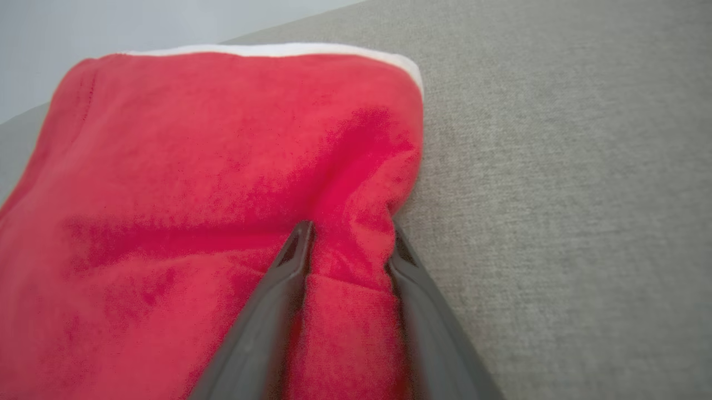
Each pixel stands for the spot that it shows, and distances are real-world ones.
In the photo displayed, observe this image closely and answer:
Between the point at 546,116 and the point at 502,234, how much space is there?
59mm

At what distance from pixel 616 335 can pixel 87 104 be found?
8.65 inches

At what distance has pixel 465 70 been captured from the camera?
137 mm

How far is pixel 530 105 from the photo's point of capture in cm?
11.6

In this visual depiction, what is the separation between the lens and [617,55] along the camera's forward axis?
11.7cm

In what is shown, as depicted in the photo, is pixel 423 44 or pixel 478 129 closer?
pixel 478 129

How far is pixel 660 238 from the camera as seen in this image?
0.262ft

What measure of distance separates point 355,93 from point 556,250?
8.9 cm

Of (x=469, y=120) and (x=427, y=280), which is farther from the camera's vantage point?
(x=469, y=120)

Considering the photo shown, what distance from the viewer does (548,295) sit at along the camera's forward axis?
0.082 meters

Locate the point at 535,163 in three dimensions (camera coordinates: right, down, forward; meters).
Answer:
(0.068, -0.022, 0.102)

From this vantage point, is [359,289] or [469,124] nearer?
[359,289]

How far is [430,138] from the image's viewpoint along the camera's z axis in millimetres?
121

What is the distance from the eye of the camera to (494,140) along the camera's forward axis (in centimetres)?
11.2

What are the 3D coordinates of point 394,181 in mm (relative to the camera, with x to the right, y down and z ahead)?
(13, -14, 100)

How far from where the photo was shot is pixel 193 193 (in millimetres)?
102

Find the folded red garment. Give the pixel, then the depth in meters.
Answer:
(194, 167), 0.105 meters

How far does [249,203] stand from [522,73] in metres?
0.136
